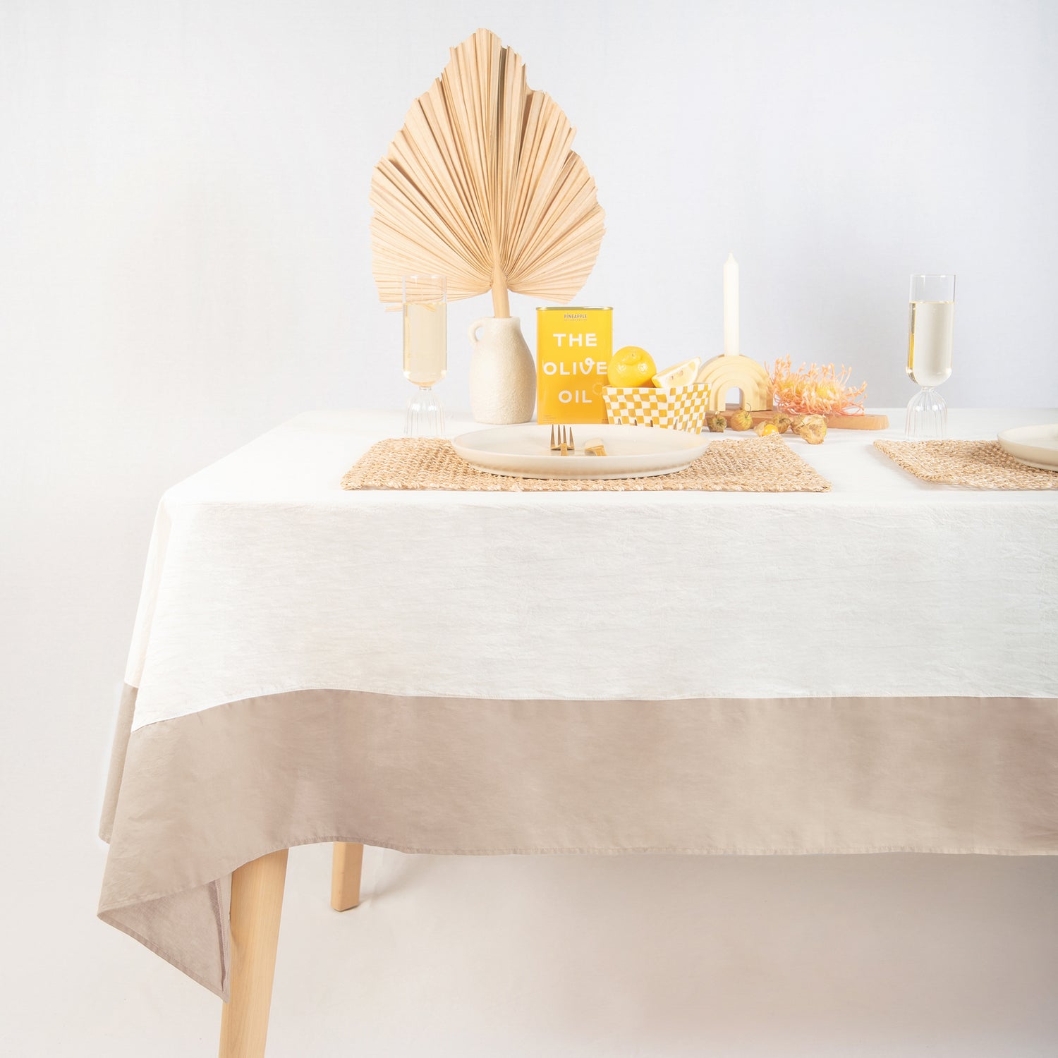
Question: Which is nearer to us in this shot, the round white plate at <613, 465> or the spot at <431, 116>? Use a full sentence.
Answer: Between the round white plate at <613, 465> and the spot at <431, 116>, the one that comes first in depth is the round white plate at <613, 465>.

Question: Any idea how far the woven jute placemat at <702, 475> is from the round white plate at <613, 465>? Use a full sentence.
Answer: The estimated distance from the round white plate at <613, 465> to the woven jute placemat at <702, 475> is 0.10 m.

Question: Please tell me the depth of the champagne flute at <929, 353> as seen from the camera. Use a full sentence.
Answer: From the lens, the champagne flute at <929, 353> is about 1.87 m away.

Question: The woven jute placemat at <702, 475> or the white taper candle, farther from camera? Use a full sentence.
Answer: Between the woven jute placemat at <702, 475> and the white taper candle, the greater distance from the camera belongs to the white taper candle.

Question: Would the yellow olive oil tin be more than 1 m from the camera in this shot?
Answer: Yes.

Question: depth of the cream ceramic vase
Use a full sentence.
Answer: The camera is separated from the cream ceramic vase by 2.07 m.

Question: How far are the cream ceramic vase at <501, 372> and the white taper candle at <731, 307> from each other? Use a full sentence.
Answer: The vector from the cream ceramic vase at <501, 372> to the white taper candle at <731, 307> has a length of 0.28 m.

